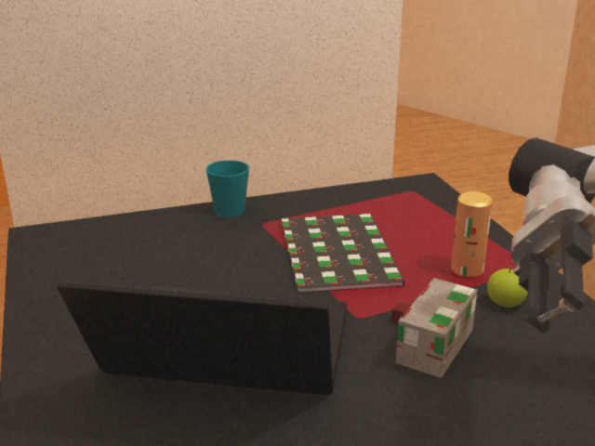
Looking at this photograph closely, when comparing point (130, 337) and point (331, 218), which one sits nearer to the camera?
point (130, 337)

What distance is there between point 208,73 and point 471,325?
83.7 cm

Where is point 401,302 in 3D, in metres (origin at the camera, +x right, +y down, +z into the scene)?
(0.154, 0.118, 1.113)

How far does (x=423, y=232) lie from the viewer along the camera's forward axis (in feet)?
4.48

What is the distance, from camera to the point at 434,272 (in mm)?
1237

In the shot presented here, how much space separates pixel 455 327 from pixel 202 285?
16.45 inches

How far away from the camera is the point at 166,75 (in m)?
1.59

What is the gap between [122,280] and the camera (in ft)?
3.99

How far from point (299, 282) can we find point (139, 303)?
386 mm

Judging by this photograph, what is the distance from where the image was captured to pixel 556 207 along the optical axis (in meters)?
0.78

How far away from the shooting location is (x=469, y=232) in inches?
46.55

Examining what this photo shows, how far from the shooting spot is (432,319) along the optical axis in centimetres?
99.0

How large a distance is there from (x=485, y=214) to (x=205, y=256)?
1.542 feet

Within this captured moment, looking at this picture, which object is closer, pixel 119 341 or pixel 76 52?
pixel 119 341

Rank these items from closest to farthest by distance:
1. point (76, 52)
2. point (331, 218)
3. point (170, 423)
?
1. point (170, 423)
2. point (331, 218)
3. point (76, 52)

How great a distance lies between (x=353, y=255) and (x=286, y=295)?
6.24 inches

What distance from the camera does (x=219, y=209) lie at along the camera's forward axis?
55.90 inches

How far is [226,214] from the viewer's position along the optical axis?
1.42m

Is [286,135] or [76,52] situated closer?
[76,52]

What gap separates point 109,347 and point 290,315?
26.3 cm

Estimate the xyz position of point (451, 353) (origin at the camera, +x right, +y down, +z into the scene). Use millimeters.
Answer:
(206, 175, 1008)

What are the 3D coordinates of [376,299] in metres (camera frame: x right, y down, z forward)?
(0.123, 0.119, 1.163)

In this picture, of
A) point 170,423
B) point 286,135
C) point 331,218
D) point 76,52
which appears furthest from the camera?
point 286,135
